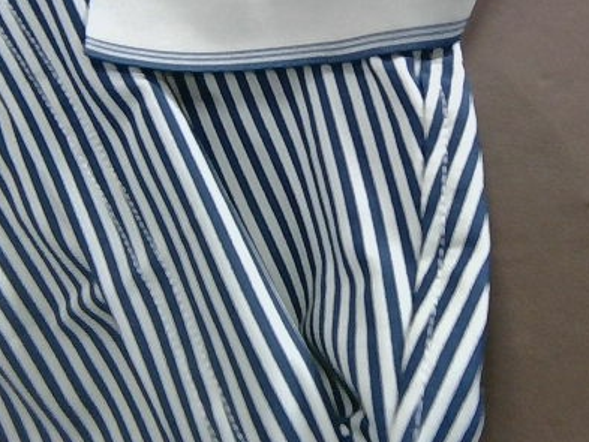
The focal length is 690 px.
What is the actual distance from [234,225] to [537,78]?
9.6 cm

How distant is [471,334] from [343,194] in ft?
0.17

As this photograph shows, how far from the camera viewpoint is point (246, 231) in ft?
0.67

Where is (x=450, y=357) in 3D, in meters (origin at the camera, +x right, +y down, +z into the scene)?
(0.038, 0.033, 0.169)

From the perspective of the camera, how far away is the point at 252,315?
193mm

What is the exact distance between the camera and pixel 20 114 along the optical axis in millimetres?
220

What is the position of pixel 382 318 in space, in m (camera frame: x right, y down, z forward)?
(0.022, 0.025, 0.176)

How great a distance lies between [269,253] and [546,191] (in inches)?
3.20

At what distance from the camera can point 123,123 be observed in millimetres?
211

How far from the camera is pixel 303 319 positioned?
201 millimetres

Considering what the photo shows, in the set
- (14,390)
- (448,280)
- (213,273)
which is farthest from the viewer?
(14,390)

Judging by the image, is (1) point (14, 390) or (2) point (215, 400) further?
(1) point (14, 390)

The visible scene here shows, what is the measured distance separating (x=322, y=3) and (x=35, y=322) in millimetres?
129

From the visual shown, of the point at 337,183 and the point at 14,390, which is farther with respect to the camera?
the point at 14,390

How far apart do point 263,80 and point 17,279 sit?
9.7 centimetres

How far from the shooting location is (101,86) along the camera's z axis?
214 mm

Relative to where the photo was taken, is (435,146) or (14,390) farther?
(14,390)

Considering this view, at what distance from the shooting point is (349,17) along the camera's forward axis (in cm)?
19.9

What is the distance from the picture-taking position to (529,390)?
18.9 centimetres

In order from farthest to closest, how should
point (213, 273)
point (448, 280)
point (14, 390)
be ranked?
point (14, 390)
point (213, 273)
point (448, 280)

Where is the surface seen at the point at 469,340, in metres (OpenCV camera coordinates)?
(0.043, 0.030, 0.172)

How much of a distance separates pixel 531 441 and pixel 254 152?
11.3 cm

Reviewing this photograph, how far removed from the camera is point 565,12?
18.8 centimetres
